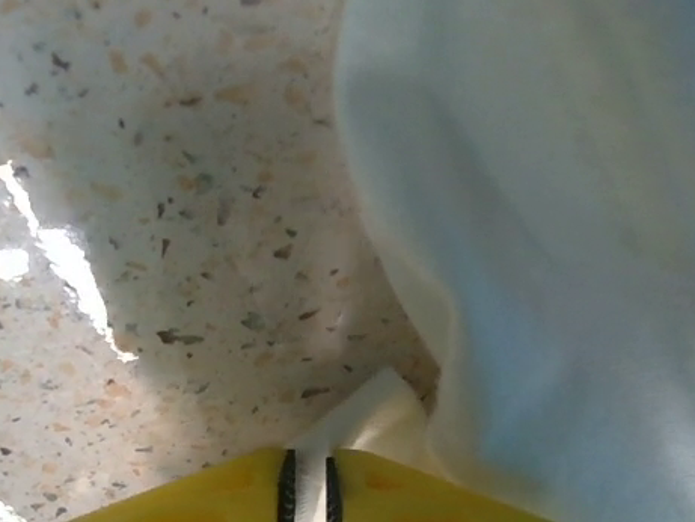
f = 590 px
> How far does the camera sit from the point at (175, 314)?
Depth: 80 millimetres.
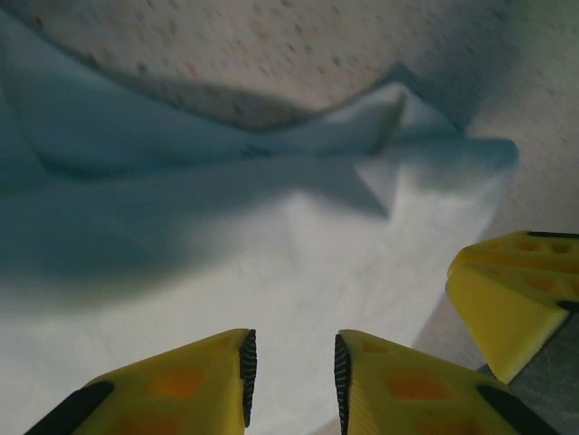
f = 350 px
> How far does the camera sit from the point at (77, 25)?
Depth: 90 millimetres.
